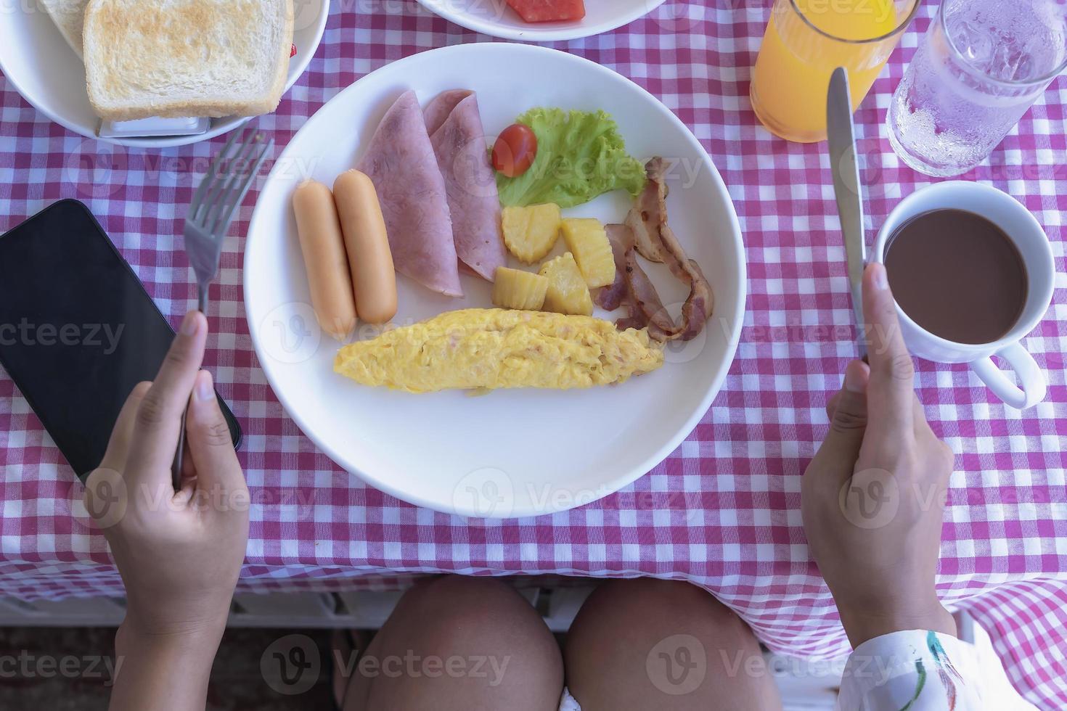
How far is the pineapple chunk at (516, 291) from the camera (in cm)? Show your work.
Endpoints: (492, 287), (548, 287)
Actual size ≈ 3.1 cm
Size in the image = 548 - 492 = 56 px
Focal length ≈ 1240 px
Distance from the camera = focal length · actual size / size in the image = 1240 · 3.1 / 56 = 68.6 cm
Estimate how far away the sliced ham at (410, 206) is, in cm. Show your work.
Endpoints: (398, 96), (460, 297)
Actual size ≈ 11.7 cm
Size in the image = √((460 - 398)² + (297 - 96)²) = 210 px
Distance from the camera = focal length · actual size / size in the image = 1240 · 11.7 / 210 = 69.1 cm
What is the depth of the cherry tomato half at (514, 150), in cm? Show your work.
Endpoints: (514, 123), (514, 177)
Actual size ≈ 3.1 cm
Size in the image = 177 - 123 = 54 px
Distance from the camera = focal length · actual size / size in the image = 1240 · 3.1 / 54 = 71.2 cm
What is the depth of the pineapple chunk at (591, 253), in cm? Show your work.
Endpoints: (577, 218), (607, 286)
Actual size ≈ 4.1 cm
Size in the image = √((607 - 577)² + (286 - 218)²) = 74 px
Distance from the camera = focal length · actual size / size in the image = 1240 · 4.1 / 74 = 68.7 cm
